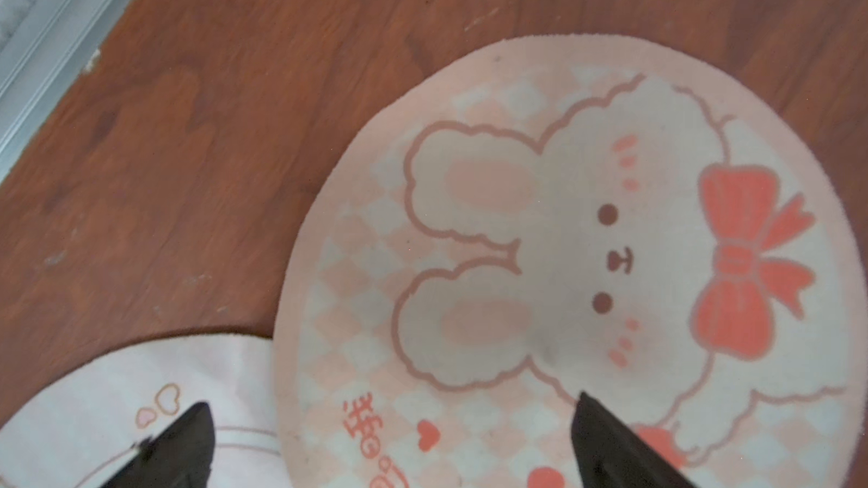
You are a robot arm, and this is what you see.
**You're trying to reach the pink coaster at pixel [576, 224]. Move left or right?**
Right

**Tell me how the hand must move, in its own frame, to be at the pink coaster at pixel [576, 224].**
Right: 54 mm, up: 33 mm, forward: 32 mm

